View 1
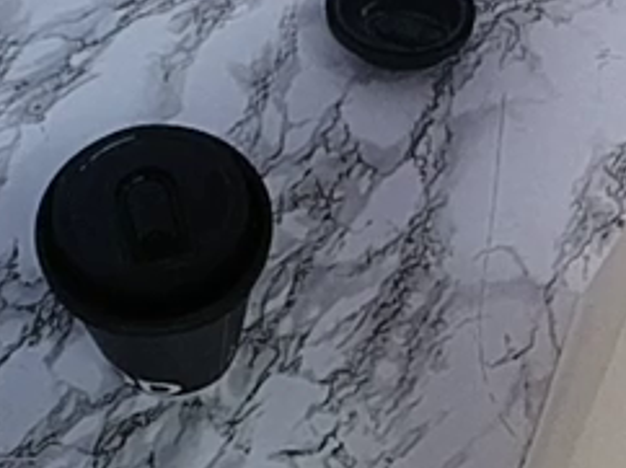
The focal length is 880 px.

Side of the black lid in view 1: left.
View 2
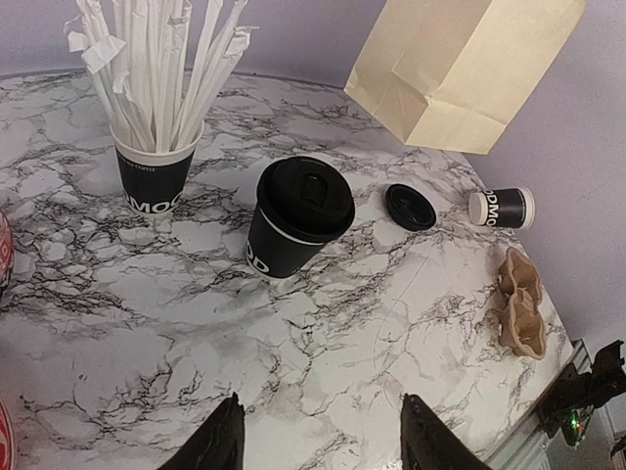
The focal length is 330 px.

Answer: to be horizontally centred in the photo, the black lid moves left.
